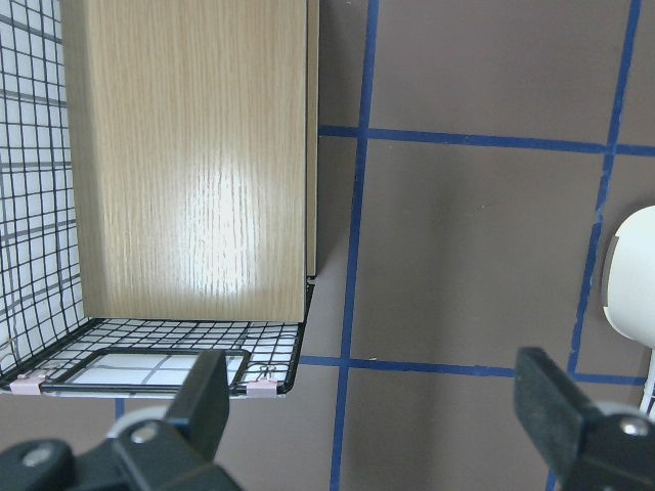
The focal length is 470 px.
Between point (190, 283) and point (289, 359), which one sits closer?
point (289, 359)

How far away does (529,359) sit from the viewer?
132mm

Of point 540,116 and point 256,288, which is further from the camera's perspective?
point 540,116

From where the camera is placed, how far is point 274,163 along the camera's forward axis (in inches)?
15.68

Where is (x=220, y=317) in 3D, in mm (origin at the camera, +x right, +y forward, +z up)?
(-99, 419, -65)

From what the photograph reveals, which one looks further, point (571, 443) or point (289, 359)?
point (289, 359)

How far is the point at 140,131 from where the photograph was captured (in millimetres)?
392

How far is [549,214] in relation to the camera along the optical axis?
18.68 inches

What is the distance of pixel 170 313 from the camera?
41.6 centimetres

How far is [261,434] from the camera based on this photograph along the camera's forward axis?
50.7 centimetres

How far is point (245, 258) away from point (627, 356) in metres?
0.405

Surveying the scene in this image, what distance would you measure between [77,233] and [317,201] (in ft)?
0.721

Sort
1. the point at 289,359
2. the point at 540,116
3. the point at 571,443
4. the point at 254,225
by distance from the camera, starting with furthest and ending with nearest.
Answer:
1. the point at 540,116
2. the point at 254,225
3. the point at 289,359
4. the point at 571,443

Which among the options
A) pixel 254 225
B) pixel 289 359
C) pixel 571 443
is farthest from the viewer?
pixel 254 225

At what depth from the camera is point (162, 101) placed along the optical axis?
1.271ft

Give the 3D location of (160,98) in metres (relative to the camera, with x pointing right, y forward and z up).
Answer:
(-0.141, 0.387, 0.120)

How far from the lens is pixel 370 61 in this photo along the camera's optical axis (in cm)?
46.0

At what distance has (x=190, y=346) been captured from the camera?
39.0 centimetres

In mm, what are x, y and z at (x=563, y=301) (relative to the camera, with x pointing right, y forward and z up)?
(237, 484, -58)

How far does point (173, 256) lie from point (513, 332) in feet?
1.128

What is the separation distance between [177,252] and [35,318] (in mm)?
133

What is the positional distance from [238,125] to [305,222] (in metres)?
0.098

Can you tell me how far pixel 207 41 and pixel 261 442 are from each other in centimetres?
39.8
